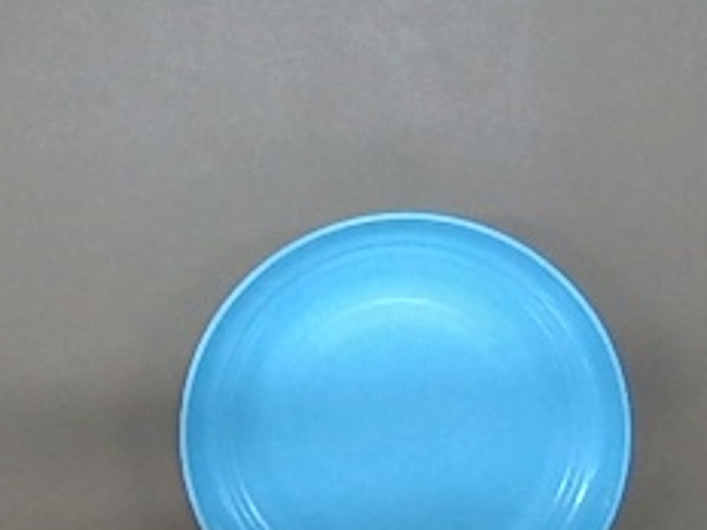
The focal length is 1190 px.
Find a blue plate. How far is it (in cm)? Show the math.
Location: (406, 421)
Endpoints: (181, 434), (629, 434)
Size in pixels = 629 − 181 = 448 px
Real size ≈ 19.8 cm
Distance from the camera = focal length × real size ÷ size in pixels = 1190 × 19.8 ÷ 448 = 52.6 cm
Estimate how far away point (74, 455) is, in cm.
55.3
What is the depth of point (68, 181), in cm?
54.5
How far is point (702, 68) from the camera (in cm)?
53.2
